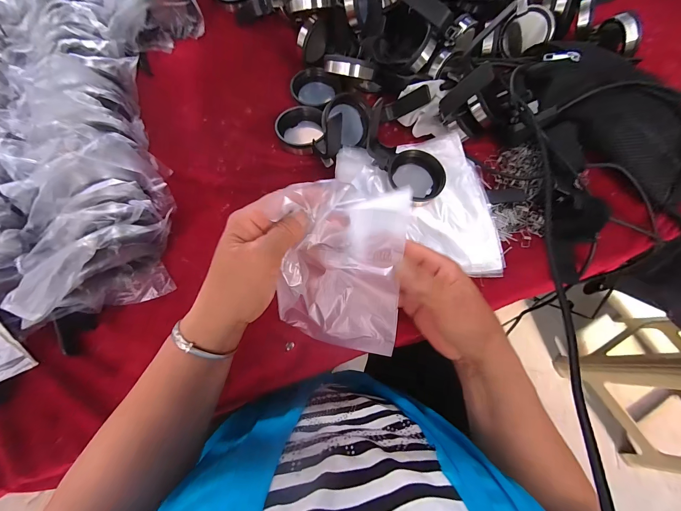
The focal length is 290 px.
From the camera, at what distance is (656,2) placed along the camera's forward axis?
1.672 ft

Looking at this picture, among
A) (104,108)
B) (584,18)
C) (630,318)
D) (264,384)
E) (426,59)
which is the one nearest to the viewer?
(264,384)

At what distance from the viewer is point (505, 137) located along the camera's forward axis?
404mm

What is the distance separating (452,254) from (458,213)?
0.182 feet

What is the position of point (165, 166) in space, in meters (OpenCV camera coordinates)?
(-0.226, -0.115, 0.382)

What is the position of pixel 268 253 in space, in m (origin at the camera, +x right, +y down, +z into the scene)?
(-0.053, -0.002, 0.219)

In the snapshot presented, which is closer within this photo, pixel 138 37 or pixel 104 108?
pixel 104 108

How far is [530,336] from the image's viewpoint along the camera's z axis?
3.418 ft

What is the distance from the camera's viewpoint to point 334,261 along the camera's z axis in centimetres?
24.3

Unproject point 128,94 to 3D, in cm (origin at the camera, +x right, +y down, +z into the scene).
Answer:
(-28.7, -21.8, 39.9)

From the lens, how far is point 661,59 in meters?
0.489

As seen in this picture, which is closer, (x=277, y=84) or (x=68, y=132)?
(x=68, y=132)

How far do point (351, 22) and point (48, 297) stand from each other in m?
0.448

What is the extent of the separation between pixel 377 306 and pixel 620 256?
0.369 metres

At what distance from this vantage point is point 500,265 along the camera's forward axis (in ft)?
1.157

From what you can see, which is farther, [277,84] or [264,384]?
[277,84]

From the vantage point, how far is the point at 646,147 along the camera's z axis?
367 mm

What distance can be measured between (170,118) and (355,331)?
0.398 m

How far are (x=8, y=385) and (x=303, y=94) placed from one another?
0.480 m

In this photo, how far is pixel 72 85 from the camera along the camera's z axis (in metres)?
0.333

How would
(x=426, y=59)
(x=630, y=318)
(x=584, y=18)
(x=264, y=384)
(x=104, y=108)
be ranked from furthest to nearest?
(x=630, y=318) → (x=584, y=18) → (x=426, y=59) → (x=104, y=108) → (x=264, y=384)

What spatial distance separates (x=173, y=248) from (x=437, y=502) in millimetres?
355

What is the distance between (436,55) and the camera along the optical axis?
1.280ft
